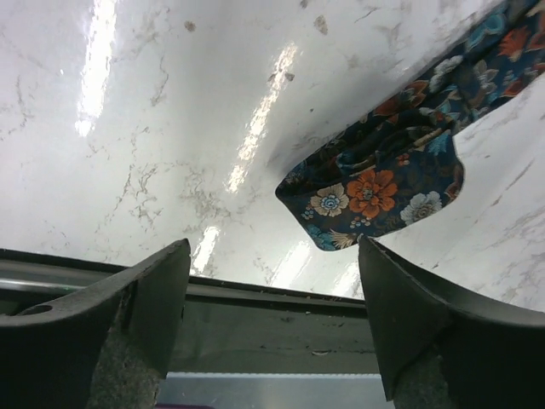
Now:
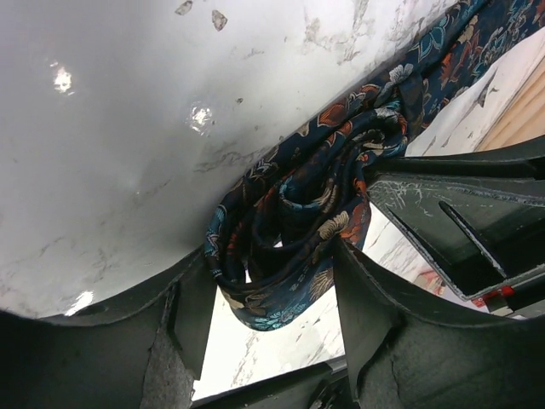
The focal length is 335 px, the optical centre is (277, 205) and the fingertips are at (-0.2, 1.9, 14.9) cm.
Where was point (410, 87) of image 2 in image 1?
[461, 73]
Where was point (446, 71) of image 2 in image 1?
[510, 46]
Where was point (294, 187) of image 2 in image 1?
[348, 155]
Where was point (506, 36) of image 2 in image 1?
out of view
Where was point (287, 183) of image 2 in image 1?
[343, 153]
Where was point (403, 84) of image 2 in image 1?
[454, 72]
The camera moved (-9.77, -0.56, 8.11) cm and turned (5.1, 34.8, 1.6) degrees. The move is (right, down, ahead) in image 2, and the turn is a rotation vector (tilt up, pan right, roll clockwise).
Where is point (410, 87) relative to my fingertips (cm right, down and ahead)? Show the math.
In image 1: (461, 73)
Lens distortion: small
Corrected for the turn = (461, 73) rotated by (-5.1, -34.8, -1.6) degrees = (237, 118)
Parallax in x = 237 - 410 = -173 px
Pixels from centre = 237 - 277 = -40 px
Depth = (focal length * move right - pixels from centre * move ahead) / parallax = (335 * (-9.77) - (-40) * 8.11) / (-173) = (-3272.95 - (-324.4)) / (-173) = -2948.55 / (-173) = 17.0 cm
Right of the camera = (x - centre x) * depth / focal length = (410 - 277) * 17.0 / 335 = 6.7 cm
Down from the camera = (y - centre y) * depth / focal length = (87 - 205) * 17.0 / 335 = -6.0 cm
From the fingertips = (right, down, depth) - fingertips = (6.7, -6.0, 17.0) - (-0.2, 1.9, 14.9) = (6.9, -7.9, 2.1) cm
Between the fingers? no
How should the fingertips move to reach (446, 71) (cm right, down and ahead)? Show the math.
In image 1: (510, 46)
Lens distortion: small
Corrected for the turn = (510, 46) rotated by (-5.1, -34.8, -1.6) degrees = (271, 103)
Parallax in x = 271 - 446 = -175 px
Pixels from centre = 271 - 277 = -6 px
Depth = (focal length * move right - pixels from centre * move ahead) / parallax = (335 * (-9.77) - (-6) * 8.11) / (-175) = (-3272.95 - (-48.66)) / (-175) = -3224.29 / (-175) = 18.4 cm
Right of the camera ≈ 9.4 cm
Down from the camera ≈ -7.5 cm
From the fingertips = (right, down, depth) - fingertips = (9.4, -7.5, 18.4) - (-0.2, 1.9, 14.9) = (9.6, -9.4, 3.5) cm
Between the fingers? no
